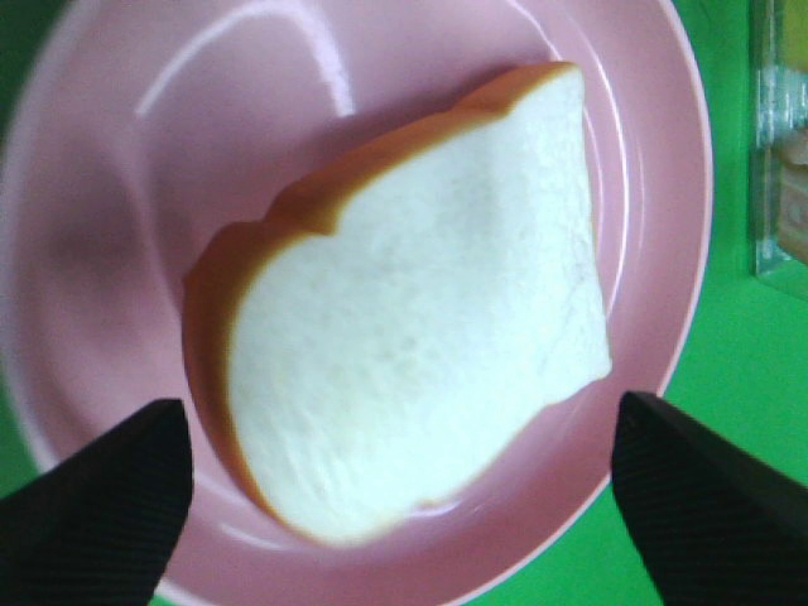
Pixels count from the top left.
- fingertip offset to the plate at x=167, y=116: left 5.1 cm, up 5.6 cm, forward 4.2 cm
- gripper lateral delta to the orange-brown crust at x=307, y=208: left 2.0 cm
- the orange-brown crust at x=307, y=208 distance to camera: 13.7 cm
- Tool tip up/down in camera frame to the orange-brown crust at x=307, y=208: up
